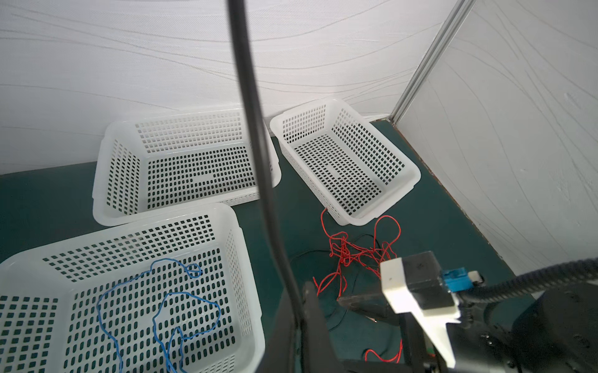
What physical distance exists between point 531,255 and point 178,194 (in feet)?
2.968

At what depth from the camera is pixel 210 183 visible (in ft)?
1.780

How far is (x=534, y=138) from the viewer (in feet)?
1.603

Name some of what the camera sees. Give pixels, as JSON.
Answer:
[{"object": "messy red cable", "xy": [343, 249]}]

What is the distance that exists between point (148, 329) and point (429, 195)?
740 mm

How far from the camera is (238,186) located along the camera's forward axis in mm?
549

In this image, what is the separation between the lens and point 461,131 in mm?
633

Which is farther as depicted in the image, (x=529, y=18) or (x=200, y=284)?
(x=529, y=18)

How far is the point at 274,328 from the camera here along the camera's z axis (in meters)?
0.067

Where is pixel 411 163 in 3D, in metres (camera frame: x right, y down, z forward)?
(0.301, -0.038, 0.541)

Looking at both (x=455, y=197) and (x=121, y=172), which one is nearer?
(x=121, y=172)

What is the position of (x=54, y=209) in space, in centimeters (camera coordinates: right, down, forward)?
(-53.0, 6.4, 46.1)

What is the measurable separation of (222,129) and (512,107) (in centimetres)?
74.2

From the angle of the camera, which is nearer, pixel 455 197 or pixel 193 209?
pixel 193 209

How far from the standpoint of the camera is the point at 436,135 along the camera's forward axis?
70.7cm

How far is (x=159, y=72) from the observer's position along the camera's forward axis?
0.447 m

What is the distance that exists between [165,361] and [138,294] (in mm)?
442

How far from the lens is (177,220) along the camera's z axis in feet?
1.268
